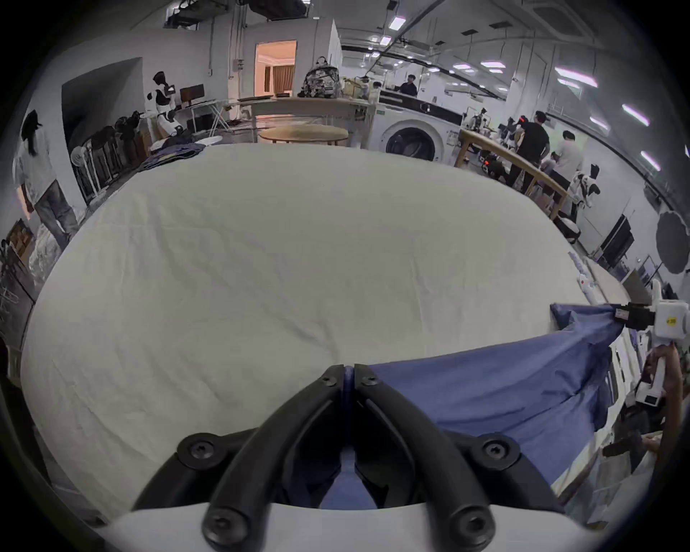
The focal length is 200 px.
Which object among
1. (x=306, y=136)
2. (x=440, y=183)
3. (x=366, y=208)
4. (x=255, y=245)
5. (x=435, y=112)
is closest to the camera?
(x=255, y=245)

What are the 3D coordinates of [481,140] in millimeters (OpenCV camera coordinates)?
(961, -963, 1023)

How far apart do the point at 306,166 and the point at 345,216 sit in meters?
0.272

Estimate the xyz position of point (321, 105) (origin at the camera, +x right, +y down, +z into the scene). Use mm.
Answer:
(-151, -1096, 1010)

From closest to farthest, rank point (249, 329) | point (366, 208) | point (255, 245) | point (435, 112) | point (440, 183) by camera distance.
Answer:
point (249, 329) < point (255, 245) < point (366, 208) < point (440, 183) < point (435, 112)

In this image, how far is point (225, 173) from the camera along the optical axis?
0.458 metres

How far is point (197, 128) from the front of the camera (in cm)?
298.2

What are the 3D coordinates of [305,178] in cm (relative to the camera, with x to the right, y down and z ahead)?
(-10.2, -24.9, 47.5)

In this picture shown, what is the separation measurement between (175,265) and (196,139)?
5.061 m

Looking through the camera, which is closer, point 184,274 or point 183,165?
point 184,274

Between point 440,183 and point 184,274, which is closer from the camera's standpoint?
point 184,274

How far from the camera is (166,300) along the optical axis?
0.211 metres

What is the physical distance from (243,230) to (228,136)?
4287mm

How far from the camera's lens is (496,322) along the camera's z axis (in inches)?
10.72

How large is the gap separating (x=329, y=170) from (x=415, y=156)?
3.379 feet

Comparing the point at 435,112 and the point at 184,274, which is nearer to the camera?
the point at 184,274

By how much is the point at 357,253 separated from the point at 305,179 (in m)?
0.283

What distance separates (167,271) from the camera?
23.8cm

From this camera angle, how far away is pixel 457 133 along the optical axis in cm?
101.4

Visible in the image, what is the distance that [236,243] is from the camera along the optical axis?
29.6cm

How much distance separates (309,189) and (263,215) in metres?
0.142

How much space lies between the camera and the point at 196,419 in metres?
0.141

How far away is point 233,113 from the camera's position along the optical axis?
364.3 cm
